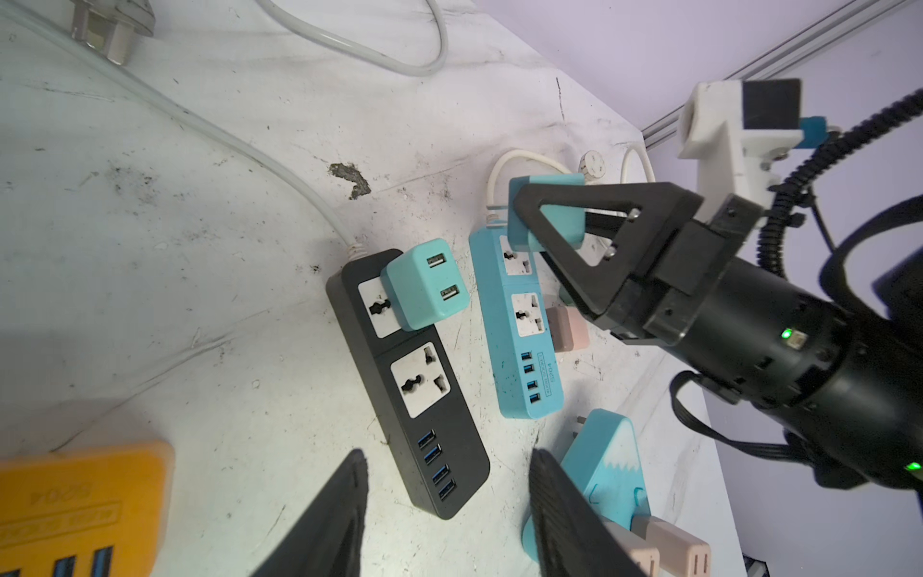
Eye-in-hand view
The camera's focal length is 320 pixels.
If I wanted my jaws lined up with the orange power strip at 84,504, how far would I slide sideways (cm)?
13.3cm left
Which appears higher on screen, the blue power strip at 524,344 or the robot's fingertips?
the blue power strip at 524,344
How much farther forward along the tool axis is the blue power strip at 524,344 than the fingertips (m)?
approx. 0.157m
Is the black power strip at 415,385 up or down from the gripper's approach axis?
down
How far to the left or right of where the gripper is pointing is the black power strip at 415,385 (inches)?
0.9in left
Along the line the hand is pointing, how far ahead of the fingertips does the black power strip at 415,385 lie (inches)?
approx. 3.8in
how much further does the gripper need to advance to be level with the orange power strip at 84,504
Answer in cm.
approx. 1.2cm
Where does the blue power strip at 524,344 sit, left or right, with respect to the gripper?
right
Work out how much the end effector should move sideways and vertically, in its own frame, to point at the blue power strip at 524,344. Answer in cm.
6.1cm right, 7.4cm down
